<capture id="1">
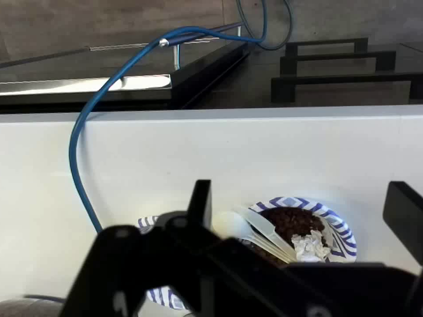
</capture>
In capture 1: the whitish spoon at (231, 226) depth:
14.4 in
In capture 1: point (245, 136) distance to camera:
14.3 in
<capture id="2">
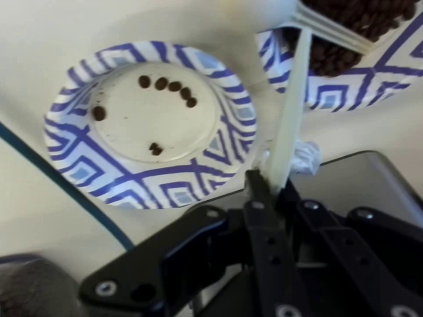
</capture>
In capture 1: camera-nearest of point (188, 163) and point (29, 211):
point (188, 163)
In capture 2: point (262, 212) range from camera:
4.9 in
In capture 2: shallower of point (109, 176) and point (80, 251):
point (109, 176)
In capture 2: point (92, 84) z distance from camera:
8.4 in
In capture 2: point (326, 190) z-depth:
12.7 in
